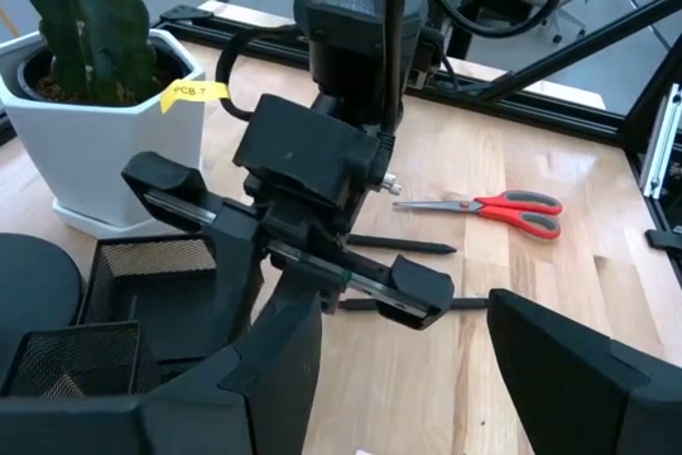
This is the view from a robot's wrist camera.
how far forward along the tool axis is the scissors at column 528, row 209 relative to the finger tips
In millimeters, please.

343 mm

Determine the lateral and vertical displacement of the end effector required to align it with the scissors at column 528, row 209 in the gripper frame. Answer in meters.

right by 0.172 m; down by 0.077 m

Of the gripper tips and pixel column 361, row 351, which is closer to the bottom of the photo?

pixel column 361, row 351

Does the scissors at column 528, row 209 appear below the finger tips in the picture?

no

